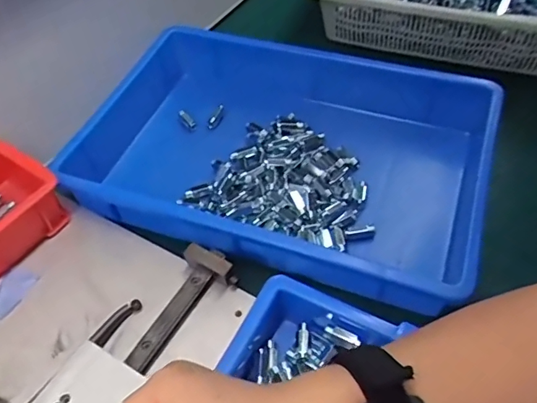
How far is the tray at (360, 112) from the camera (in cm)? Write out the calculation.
Edge pixels: (51, 163), (482, 241)
Real size ≈ 42.7 cm
Apparent size = √((482 − 51)² + (241 − 163)²) = 438 px
Focal length ≈ 490 px
Distance = focal length × real size / apparent size = 490 × 42.7 / 438 = 47.8 cm
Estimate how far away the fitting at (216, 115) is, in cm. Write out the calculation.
Edge pixels: (224, 107), (208, 128)
Real size ≈ 3.0 cm
Apparent size = √((224 − 208)² + (128 − 107)²) = 26 px
Distance = focal length × real size / apparent size = 490 × 3.0 / 26 = 56.5 cm
